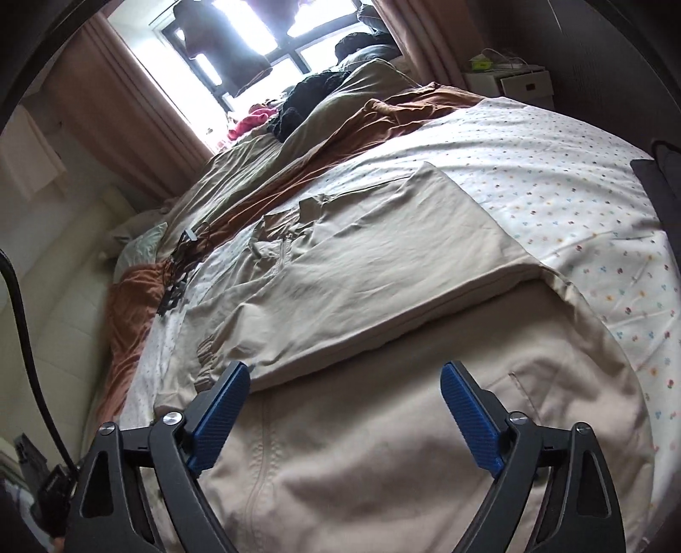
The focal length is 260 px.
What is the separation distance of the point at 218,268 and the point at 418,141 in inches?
23.28

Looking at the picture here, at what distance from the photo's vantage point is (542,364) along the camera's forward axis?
0.157 m

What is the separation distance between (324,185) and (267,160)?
38.2 cm

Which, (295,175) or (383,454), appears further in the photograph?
(295,175)

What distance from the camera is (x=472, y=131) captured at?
0.439 meters

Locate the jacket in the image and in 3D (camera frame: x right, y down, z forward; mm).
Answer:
(382, 446), at (30, 117, 179)

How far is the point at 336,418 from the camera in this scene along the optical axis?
22.0 cm

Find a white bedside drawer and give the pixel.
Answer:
(510,81)

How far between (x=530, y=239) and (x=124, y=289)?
48.96 inches

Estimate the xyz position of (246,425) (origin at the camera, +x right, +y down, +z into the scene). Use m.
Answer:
(-0.114, 0.153, 0.268)

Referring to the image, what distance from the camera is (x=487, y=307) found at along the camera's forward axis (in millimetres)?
213

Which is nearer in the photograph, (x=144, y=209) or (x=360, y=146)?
(x=360, y=146)

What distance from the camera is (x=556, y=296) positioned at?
0.593 feet

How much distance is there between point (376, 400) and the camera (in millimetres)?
212

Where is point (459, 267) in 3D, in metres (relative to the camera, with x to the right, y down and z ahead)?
(0.121, -0.028, 0.256)

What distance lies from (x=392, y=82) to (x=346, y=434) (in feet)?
3.790

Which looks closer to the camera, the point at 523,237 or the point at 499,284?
the point at 499,284

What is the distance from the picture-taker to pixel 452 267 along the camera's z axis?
0.863ft

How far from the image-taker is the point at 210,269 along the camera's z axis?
2.219ft
